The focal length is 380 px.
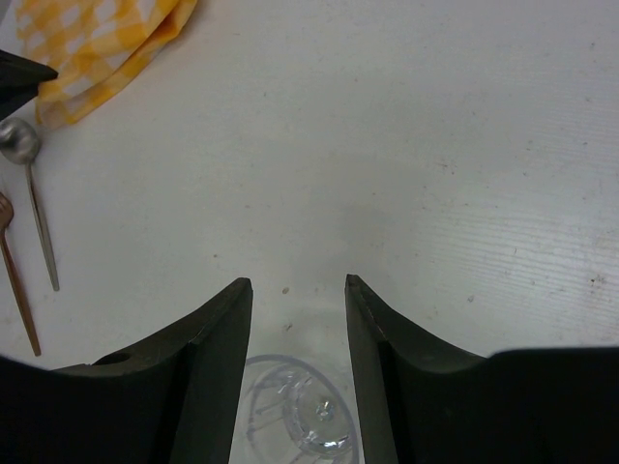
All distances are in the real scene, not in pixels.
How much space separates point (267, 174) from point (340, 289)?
11.3 centimetres

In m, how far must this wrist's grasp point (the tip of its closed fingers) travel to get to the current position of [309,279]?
0.135

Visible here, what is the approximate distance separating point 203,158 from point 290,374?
0.199 metres

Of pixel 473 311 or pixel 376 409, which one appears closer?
pixel 376 409

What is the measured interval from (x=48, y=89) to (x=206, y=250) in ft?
0.762

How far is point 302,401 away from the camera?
266 millimetres

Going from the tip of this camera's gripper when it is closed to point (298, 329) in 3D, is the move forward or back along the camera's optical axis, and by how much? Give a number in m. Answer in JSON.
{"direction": "forward", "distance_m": 0.129}

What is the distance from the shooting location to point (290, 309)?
284 mm

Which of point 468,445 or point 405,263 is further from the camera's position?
point 405,263

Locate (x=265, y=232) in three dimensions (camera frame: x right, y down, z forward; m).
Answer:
(-0.036, -0.002, 0.304)

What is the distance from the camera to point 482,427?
35mm

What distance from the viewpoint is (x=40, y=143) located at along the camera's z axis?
0.424 metres

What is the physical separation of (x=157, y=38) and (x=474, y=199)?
0.330 metres

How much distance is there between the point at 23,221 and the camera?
1.333 ft

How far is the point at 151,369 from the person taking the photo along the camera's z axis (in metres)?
0.063

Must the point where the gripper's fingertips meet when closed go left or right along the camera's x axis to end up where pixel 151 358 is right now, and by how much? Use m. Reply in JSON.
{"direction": "left", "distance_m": 0.026}

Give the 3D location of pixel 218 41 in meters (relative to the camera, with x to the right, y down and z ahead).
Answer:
(-0.089, -0.185, 0.363)

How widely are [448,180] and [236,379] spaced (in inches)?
8.24

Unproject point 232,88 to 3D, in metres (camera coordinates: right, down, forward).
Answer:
(-0.071, -0.133, 0.345)

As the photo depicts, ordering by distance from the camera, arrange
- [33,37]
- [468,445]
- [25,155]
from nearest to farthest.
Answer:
[468,445], [25,155], [33,37]

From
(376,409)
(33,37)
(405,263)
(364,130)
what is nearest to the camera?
(376,409)

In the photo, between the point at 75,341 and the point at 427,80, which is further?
the point at 75,341

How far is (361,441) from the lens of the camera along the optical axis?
94mm

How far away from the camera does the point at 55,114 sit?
0.404 meters

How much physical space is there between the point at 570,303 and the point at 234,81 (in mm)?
312

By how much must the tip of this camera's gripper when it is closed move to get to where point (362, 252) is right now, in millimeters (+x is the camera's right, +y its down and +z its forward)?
(41, -6, 125)

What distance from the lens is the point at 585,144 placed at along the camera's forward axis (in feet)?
0.787
